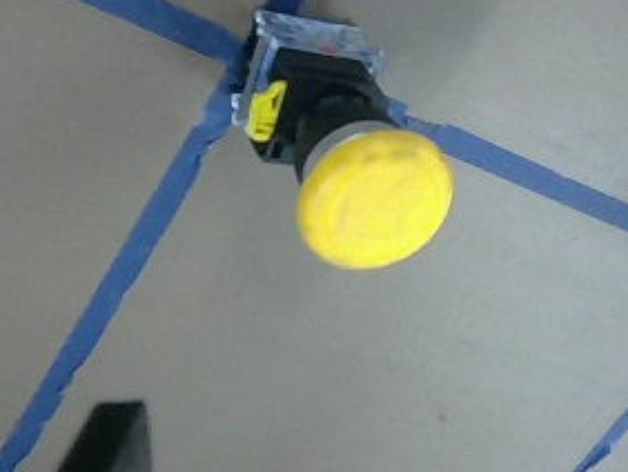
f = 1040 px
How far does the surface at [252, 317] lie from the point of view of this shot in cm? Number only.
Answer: 34.5
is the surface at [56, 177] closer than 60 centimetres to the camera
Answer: Yes
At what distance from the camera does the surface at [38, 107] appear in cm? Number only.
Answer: 27.6
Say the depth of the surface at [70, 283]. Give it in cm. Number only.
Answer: 31.5
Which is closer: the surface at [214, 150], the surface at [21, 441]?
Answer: surface at [214, 150]
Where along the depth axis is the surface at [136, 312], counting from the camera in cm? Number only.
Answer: 32.9
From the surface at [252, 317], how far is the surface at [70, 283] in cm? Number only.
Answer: 6.2
